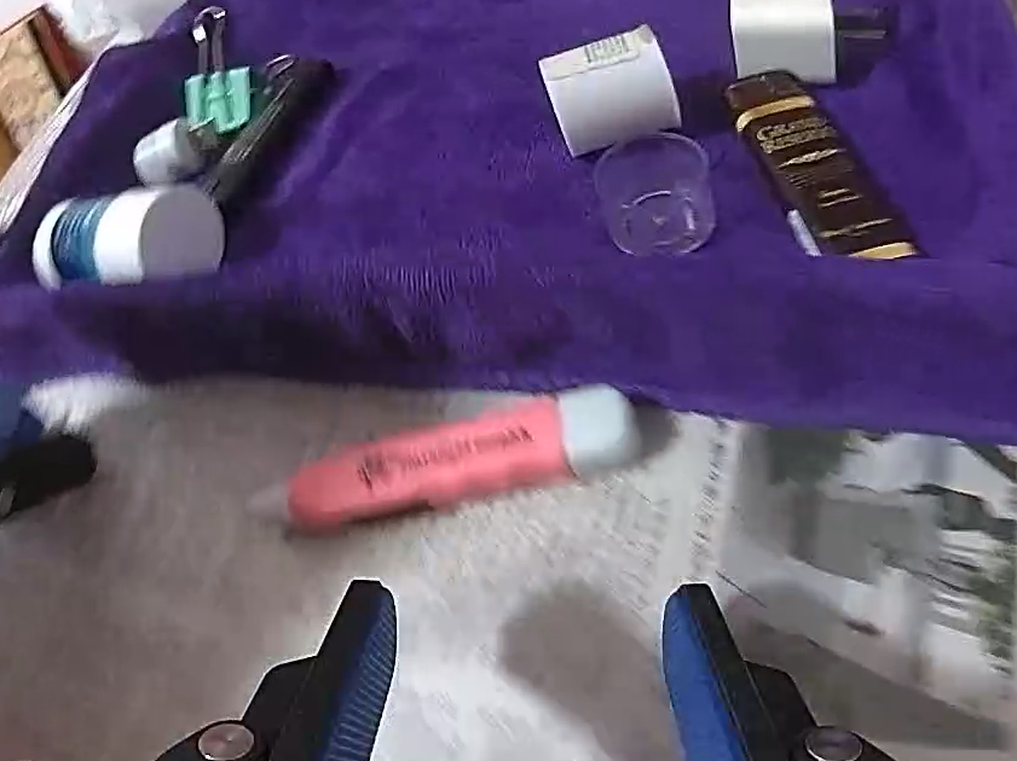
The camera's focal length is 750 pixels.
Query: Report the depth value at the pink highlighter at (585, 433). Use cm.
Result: 14.8 cm
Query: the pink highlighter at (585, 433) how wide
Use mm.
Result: 17 mm
